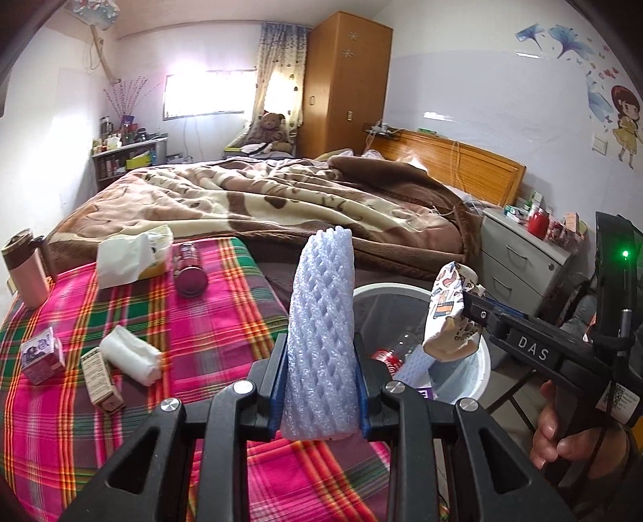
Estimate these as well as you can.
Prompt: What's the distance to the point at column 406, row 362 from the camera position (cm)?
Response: 33.4

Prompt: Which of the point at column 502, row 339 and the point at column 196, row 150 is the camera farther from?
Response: point at column 196, row 150

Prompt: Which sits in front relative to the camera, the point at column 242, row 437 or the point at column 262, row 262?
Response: point at column 242, row 437

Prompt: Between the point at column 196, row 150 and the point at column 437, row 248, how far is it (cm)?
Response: 248.8

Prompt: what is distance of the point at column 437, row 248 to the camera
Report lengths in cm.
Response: 77.0

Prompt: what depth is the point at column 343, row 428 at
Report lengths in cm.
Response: 8.3

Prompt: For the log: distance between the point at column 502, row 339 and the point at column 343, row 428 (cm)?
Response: 10.2

